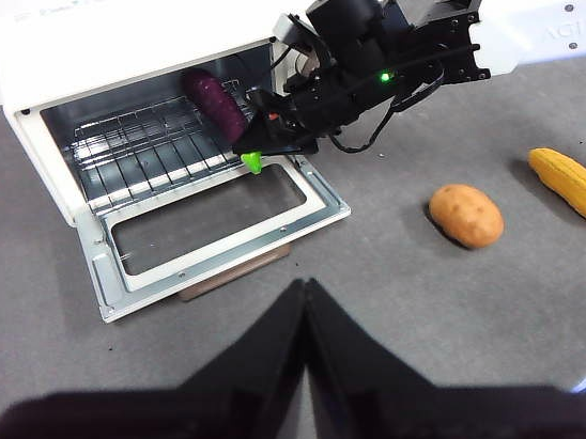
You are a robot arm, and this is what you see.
Q: Report the depth value at the potato at column 461, row 209. Measure in inches.
A: 22.0
Q: Would you mind estimating how wide the potato at column 461, row 209 is in inches?
A: 2.5
Q: How long is it, the potato at column 461, row 209 in inches?
A: 3.5
